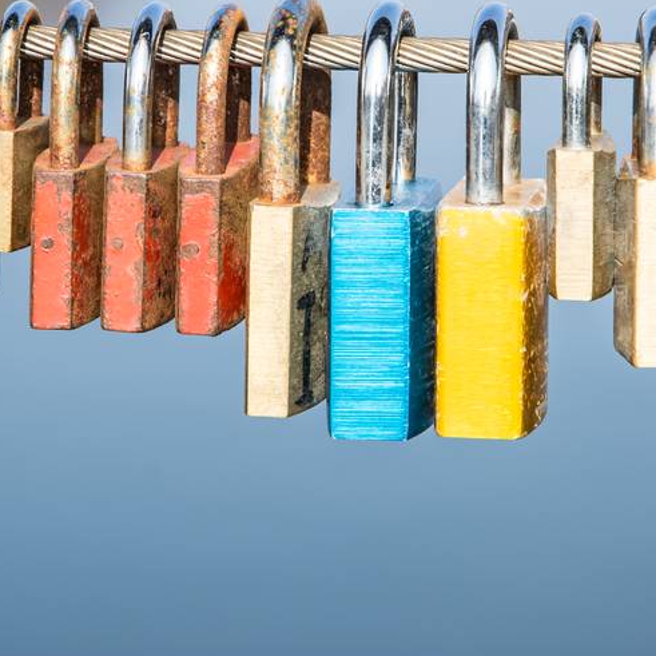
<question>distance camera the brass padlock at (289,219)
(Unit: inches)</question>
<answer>16.1 in</answer>
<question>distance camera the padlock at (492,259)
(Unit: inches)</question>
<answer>15.8 in</answer>
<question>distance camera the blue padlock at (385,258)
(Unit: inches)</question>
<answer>16.0 in</answer>
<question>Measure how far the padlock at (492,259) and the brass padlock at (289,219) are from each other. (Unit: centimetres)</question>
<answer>3.4 cm</answer>
